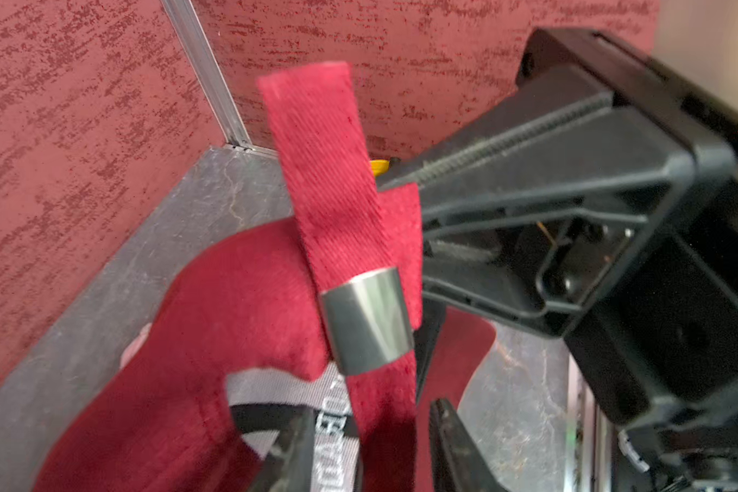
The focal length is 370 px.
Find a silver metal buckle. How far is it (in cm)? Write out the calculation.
Location: (365, 321)
Opposite edges: (356, 276), (380, 368)
Size in the image = √((380 − 356)² + (368 − 276)²) = 95 px
True size ≈ 2.0 cm
Distance = focal length × true size / size in the image = 370 × 2.0 / 95 = 7.8 cm
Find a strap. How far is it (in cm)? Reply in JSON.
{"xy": [323, 160], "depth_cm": 7.5}
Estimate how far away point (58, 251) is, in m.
0.54
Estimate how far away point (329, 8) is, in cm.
53.1
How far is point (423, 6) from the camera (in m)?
0.48
